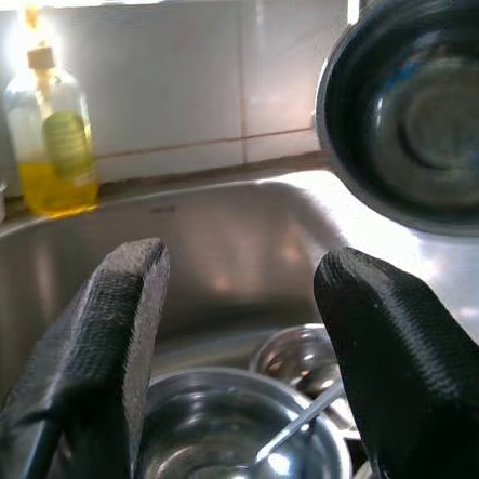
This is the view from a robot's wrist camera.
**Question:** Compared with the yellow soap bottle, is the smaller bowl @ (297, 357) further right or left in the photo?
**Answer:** right

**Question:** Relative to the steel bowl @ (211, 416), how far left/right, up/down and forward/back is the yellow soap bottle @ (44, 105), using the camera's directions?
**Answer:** 15.6 centimeters left, 26.8 centimeters up, 4.8 centimeters forward

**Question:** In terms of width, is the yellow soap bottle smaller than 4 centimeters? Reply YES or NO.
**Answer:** NO

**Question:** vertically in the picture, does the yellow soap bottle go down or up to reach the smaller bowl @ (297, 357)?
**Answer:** down

